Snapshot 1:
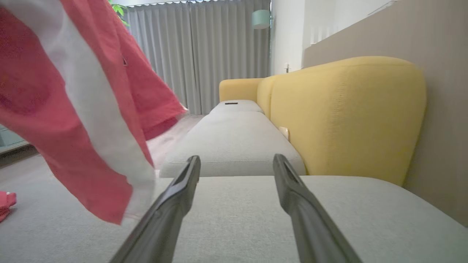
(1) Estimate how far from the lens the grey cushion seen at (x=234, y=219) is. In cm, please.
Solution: Approx. 30.2 centimeters
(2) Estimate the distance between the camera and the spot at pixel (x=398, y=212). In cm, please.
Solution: Approx. 31.8 centimeters
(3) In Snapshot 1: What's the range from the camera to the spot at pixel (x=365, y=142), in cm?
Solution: Approx. 54.7 centimeters
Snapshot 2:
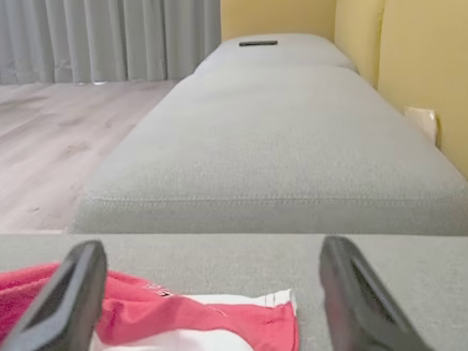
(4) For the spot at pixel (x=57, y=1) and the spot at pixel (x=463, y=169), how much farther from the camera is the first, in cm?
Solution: Approx. 301.8 centimeters
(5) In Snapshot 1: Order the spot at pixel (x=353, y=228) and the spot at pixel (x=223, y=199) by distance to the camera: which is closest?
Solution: The spot at pixel (x=353, y=228)
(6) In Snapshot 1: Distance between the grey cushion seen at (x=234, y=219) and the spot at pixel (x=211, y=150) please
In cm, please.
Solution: Approx. 43.1 centimeters
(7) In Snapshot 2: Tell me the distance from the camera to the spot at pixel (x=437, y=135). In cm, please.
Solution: Approx. 97.9 centimeters
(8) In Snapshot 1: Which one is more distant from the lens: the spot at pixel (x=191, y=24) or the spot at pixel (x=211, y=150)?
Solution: The spot at pixel (x=191, y=24)
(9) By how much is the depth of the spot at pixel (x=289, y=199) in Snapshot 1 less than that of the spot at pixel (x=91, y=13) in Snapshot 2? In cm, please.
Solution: 378.2 centimeters
